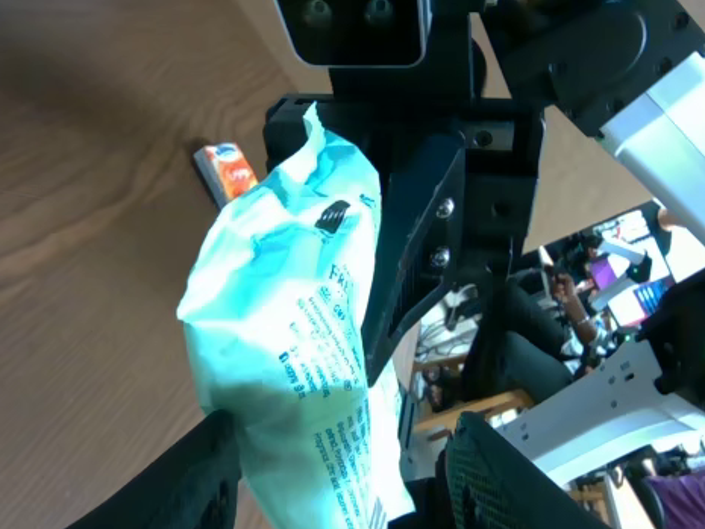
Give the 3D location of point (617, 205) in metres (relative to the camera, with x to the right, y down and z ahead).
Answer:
(0.456, -0.102, 0.856)

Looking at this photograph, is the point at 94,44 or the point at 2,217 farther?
the point at 94,44

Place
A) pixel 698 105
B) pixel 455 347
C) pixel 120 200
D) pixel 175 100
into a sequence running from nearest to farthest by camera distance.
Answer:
1. pixel 698 105
2. pixel 120 200
3. pixel 175 100
4. pixel 455 347

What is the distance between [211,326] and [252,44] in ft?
2.762

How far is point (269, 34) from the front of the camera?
862mm

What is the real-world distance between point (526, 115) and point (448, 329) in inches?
96.83

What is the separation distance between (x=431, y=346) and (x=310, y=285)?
8.083ft

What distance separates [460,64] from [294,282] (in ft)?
0.369

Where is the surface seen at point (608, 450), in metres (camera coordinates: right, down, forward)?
(0.196, 0.143, 0.379)

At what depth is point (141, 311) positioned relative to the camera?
41.4 cm

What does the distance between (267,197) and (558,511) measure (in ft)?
0.245

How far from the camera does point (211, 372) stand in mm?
88

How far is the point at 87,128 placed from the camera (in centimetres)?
44.5

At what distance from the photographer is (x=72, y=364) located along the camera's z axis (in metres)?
0.344

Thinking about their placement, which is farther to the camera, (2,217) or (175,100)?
(175,100)

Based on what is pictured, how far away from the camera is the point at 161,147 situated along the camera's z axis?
0.520 meters

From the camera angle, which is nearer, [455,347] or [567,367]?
[567,367]

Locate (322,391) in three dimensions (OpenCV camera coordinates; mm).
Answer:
(-6, 23, 90)

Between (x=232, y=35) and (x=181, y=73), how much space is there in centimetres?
20.8

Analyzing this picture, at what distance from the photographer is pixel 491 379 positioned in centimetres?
188.3

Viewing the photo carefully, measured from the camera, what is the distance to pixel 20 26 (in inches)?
16.83

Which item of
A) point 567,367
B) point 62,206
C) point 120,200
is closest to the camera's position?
point 62,206

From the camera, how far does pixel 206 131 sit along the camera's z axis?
60.3cm
